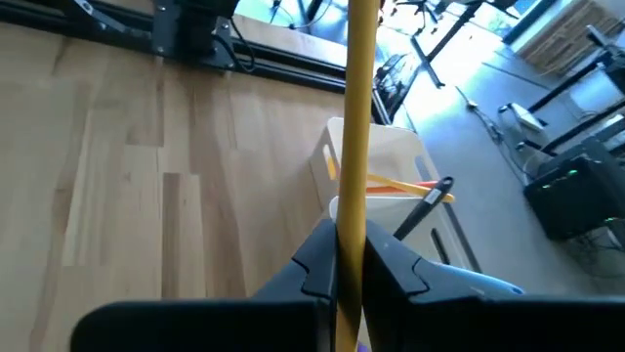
farther object (the spot at (494, 227) | the spot at (386, 244)) = the spot at (494, 227)
measured depth of the spot at (587, 155) = 233.4 centimetres
the spot at (491, 208) distance from viewpoint = 228.0 centimetres
distance from the spot at (386, 244) to the spot at (587, 155) = 301.1 centimetres
the spot at (351, 249) camera distance = 8.4 centimetres
Euclidean the spot at (494, 227)–the spot at (491, 208) = 15.5 centimetres
more distant: the spot at (194, 73) or the spot at (94, 275) = the spot at (194, 73)
